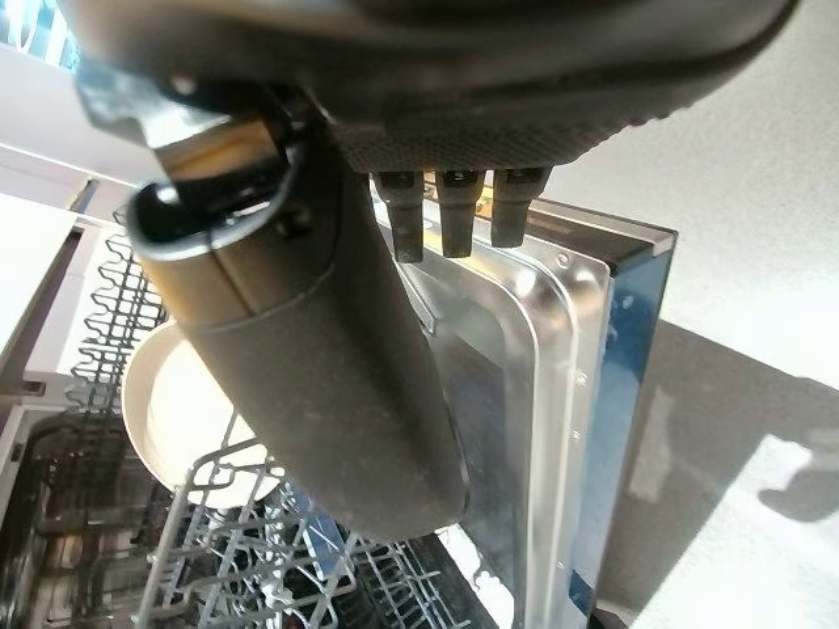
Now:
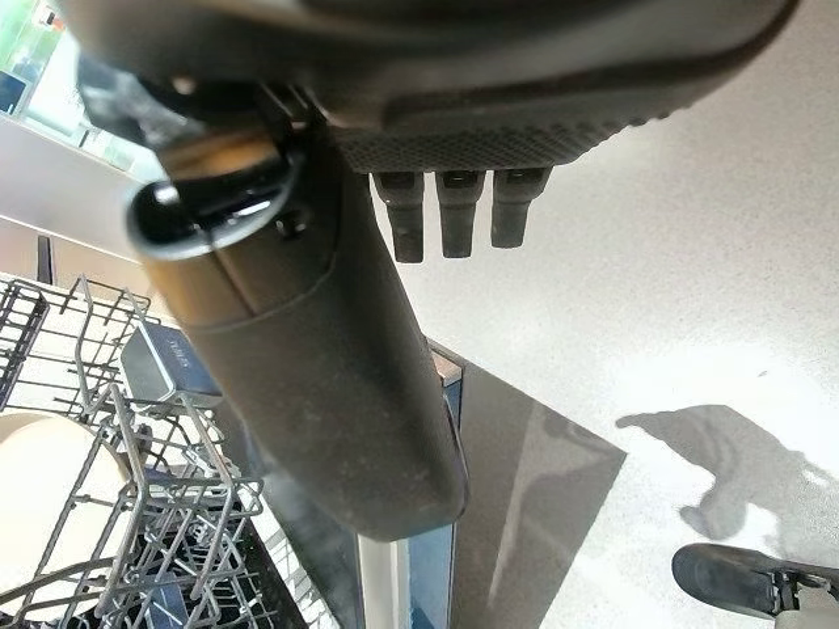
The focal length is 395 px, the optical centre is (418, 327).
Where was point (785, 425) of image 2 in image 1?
out of view
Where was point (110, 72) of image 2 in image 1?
on the gripper
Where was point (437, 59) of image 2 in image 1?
on the gripper
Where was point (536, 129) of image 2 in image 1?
on the gripper
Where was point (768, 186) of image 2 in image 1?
out of view
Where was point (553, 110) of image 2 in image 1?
on the gripper
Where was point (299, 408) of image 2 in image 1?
on the gripper
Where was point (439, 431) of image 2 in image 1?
on the gripper
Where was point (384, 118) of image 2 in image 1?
on the gripper
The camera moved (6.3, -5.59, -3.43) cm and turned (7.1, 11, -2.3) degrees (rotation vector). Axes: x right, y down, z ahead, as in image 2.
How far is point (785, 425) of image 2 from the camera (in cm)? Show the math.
Same point in image 1: out of view, so can't triangulate
Estimated depth ≈ 50.3 cm
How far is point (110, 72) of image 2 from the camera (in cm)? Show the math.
Same point in image 1: it moves with the camera, so can't triangulate
Estimated depth ≈ 4.5 cm
